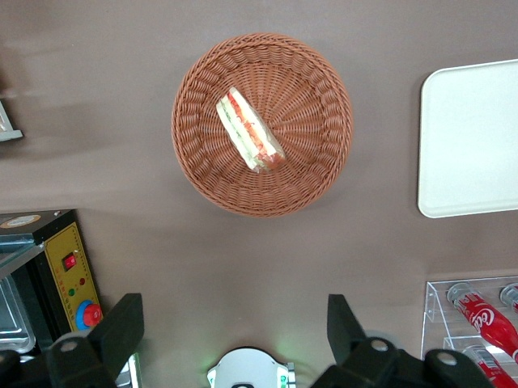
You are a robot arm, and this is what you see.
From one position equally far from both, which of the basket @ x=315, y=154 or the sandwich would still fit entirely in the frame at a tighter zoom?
the sandwich

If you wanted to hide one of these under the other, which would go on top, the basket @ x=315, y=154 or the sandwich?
the basket

